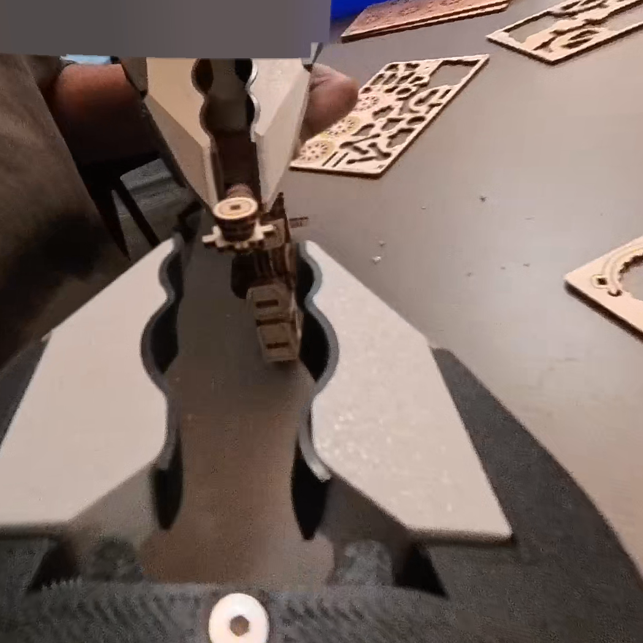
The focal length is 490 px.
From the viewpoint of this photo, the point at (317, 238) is 12 inches away.
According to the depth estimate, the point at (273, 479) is 8 inches from the camera.
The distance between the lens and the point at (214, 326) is 11 inches.
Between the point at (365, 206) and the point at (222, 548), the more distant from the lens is the point at (365, 206).
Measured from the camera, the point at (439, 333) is 9 inches away.
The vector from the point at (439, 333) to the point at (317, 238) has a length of 4 inches.
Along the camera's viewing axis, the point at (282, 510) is 7 inches out.
